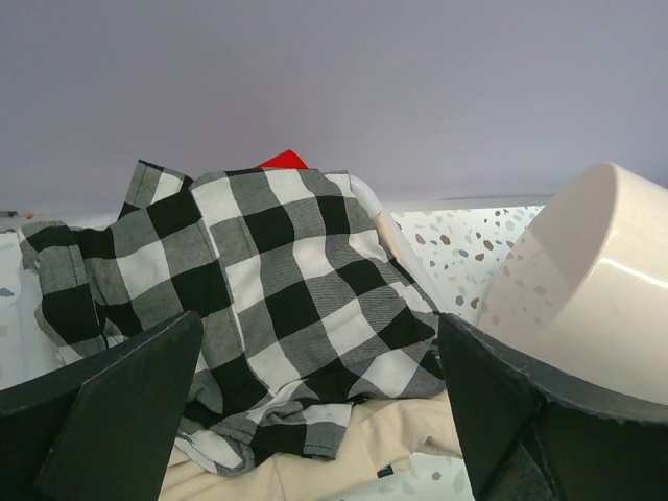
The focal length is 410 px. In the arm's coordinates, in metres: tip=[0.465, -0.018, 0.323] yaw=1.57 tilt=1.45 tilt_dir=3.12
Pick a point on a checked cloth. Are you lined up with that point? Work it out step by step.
Checked cloth: at (318, 326)
Spot straight below the gripper: (277, 427)
Offset right in the image ~ 0.029 m
Offset up in the image ~ 0.084 m
Image right, in the arm's axes = (cos(yaw), sin(yaw)) = (cos(1.57), sin(1.57)) = (0.001, 1.000)
Image up, in the arm's axes = (-sin(yaw), cos(yaw)) = (-1.000, 0.001)
Move = offset right * image right + offset up * image up = 0.029 * (0.001, 1.000) + 0.084 * (-1.000, 0.001) = (-0.084, 0.029) m
Goal = tip + move = (0.465, -0.018) + (-0.084, 0.029) = (0.381, 0.011) m
Distance to move = sqrt((-0.084)**2 + 0.029**2) = 0.089 m
Lined up (within 0.02 m)? 0.089 >= 0.02, so no
